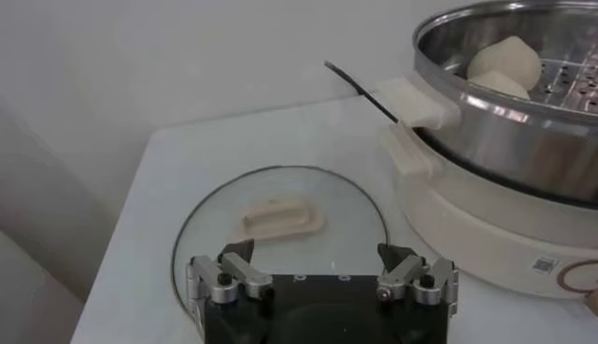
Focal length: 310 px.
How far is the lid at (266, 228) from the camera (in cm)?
42.5
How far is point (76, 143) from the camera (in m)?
0.612
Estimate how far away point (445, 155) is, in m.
0.297
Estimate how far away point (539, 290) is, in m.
0.319
